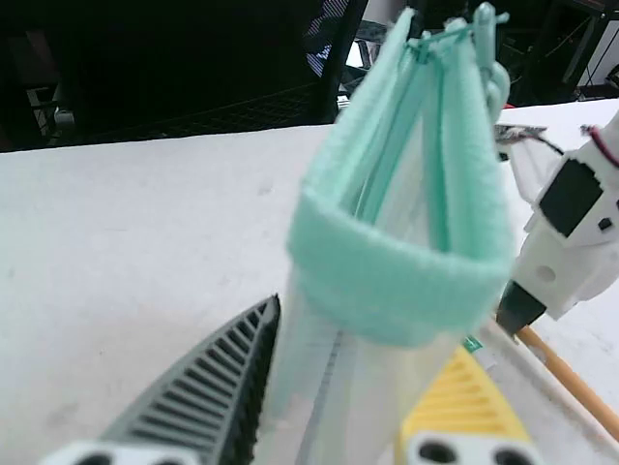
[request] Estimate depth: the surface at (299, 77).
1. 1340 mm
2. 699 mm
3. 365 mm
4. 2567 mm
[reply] 2
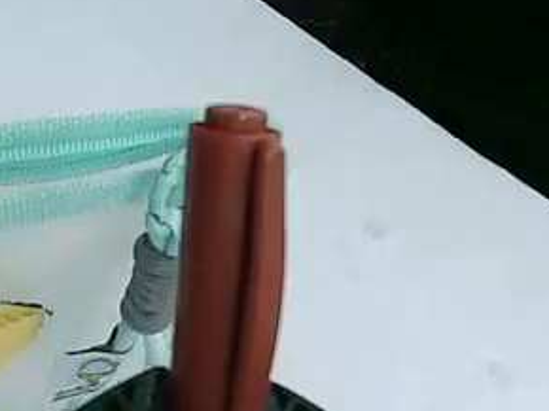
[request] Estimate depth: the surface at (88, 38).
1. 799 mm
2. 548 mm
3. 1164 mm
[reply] 2
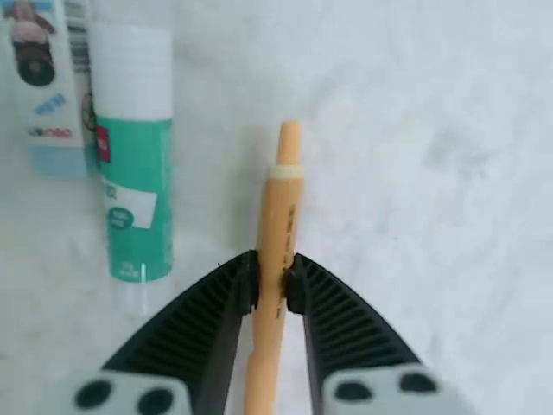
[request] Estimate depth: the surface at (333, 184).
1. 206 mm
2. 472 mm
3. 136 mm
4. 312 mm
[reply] 3
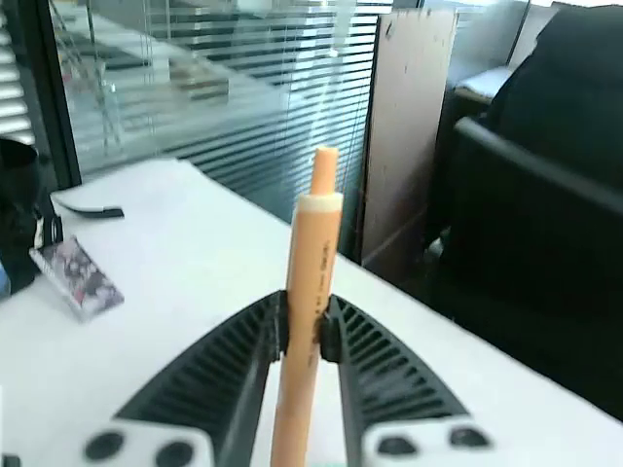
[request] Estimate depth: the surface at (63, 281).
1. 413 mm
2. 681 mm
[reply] 1
